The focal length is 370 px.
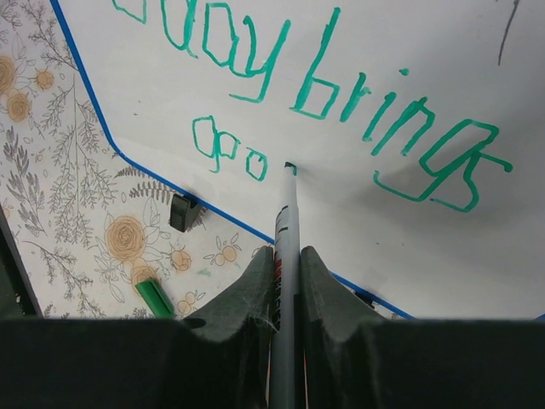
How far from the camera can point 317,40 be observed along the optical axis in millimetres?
135

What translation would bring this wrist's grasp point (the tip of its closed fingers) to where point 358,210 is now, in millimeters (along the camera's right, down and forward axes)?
(39, -17, 42)

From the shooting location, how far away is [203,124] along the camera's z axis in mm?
208

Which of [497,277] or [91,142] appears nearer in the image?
[497,277]

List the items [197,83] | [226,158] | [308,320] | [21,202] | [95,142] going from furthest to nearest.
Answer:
[21,202] → [95,142] → [226,158] → [197,83] → [308,320]

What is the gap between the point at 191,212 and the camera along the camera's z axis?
0.908 ft

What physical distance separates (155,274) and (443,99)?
0.871ft

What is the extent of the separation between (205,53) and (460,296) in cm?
17.9

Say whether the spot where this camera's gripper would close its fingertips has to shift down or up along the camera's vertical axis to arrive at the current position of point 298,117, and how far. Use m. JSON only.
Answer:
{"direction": "up", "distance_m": 0.059}

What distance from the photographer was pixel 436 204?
16.0 centimetres

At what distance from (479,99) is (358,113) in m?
0.045

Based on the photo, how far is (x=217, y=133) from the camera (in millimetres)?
206

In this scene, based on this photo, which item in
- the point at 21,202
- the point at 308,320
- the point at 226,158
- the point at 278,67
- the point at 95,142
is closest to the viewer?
the point at 308,320

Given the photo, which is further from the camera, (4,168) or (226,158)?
(4,168)

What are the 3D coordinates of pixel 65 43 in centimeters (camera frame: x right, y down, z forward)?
(-19.3, -14.9, 35.1)

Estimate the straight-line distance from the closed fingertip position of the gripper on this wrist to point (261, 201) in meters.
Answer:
0.087

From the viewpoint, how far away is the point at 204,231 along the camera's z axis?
0.303 m

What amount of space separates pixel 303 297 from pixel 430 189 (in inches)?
3.39

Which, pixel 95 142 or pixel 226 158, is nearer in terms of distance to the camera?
pixel 226 158

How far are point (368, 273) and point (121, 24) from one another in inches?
7.56

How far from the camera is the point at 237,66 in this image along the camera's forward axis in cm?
16.4

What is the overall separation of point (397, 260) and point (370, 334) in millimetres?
179

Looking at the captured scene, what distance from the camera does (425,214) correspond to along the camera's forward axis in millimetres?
167

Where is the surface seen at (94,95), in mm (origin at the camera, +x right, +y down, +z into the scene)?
(-118, -72, 250)

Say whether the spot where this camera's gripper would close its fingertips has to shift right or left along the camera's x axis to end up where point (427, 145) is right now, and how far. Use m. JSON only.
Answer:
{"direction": "right", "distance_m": 0.054}

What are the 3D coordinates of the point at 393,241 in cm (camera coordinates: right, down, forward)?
(6.5, 2.0, 19.3)

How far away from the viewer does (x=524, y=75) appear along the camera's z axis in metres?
0.107
